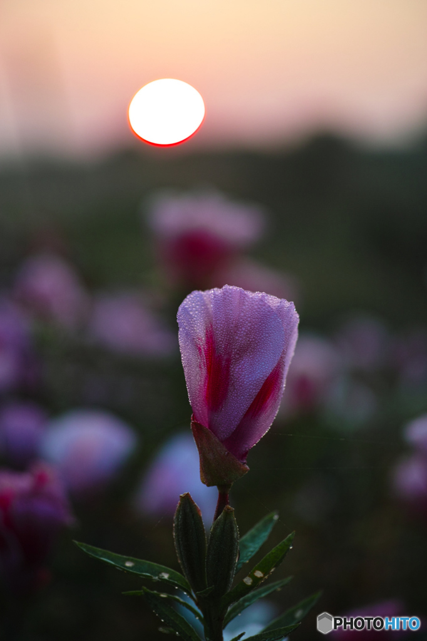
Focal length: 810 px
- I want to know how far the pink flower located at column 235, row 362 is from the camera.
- roughly 187 millimeters
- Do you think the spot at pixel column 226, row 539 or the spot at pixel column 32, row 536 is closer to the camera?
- the spot at pixel column 226, row 539
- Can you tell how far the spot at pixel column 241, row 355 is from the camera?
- roughly 187 millimeters
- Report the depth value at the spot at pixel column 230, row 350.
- roughly 187 millimeters
